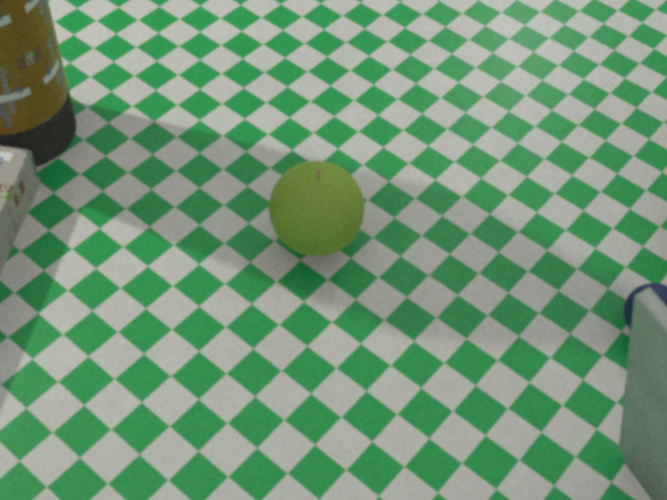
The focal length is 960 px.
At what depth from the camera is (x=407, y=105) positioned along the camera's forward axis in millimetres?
802

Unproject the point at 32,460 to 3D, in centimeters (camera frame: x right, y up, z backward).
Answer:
(-18.6, -13.0, -59.5)

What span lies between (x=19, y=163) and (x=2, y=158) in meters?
0.014

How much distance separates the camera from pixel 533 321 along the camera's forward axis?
67.5 cm

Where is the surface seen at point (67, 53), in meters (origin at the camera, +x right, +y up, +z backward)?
(-0.228, 0.168, -0.823)

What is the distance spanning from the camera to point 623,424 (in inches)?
22.23

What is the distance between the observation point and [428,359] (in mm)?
652

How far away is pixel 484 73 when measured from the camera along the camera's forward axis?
32.68 inches

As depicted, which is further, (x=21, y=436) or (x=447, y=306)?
(x=447, y=306)

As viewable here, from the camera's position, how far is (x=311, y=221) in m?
0.655

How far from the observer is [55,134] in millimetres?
733

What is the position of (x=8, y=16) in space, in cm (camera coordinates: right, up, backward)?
(-21.5, 15.5, -63.4)

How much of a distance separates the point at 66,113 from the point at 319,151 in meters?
0.198

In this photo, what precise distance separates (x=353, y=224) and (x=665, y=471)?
0.847 feet

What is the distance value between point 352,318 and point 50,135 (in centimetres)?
27.2

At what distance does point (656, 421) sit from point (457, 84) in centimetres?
40.0

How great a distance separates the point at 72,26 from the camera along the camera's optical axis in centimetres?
84.5

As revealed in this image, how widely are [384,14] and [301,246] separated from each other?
0.302m

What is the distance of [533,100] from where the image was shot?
812 millimetres
